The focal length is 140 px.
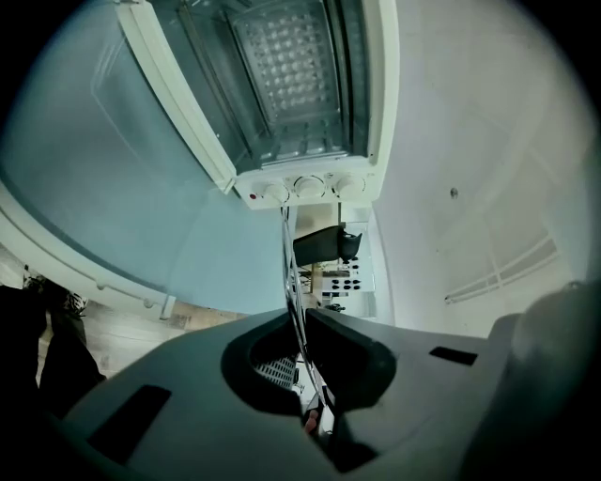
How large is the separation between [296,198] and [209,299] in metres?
0.225

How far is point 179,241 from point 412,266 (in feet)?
11.969

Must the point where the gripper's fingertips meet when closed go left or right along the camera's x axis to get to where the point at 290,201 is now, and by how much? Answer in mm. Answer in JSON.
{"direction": "left", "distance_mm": 30}

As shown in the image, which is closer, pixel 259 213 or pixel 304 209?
pixel 259 213

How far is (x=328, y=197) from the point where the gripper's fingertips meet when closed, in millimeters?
183

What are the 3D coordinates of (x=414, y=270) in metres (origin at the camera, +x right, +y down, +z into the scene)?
(2.454, 0.689, 2.600)

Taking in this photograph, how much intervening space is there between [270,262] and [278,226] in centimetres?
13.8

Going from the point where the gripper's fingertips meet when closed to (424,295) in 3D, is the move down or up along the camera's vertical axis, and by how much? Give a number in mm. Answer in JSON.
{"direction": "down", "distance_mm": 1142}

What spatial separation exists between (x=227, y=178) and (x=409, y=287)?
3.498 metres

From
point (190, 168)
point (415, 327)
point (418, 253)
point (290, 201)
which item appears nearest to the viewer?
point (190, 168)

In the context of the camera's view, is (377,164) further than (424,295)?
No

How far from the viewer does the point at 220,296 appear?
21.9 cm

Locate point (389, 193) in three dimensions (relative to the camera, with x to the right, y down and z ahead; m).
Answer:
(2.438, -1.261, 3.536)

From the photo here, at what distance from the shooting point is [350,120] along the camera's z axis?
156 mm

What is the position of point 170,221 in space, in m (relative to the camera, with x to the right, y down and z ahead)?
(-0.163, -0.022, 0.137)

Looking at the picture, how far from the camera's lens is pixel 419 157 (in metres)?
2.620

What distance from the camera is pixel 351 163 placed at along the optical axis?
18.2 centimetres

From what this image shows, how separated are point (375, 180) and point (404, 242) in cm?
354.4

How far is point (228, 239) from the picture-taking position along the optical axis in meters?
0.253

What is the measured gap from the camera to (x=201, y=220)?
7.40 inches

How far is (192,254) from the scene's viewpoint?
0.170m

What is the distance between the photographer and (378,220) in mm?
3358

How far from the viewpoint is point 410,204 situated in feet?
10.478

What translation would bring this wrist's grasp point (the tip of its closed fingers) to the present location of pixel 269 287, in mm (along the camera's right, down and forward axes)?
(-110, 99, 318)

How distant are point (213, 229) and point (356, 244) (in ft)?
3.326

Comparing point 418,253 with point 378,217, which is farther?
point 378,217

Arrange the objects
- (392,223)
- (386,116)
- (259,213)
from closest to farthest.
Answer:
(386,116) → (259,213) → (392,223)
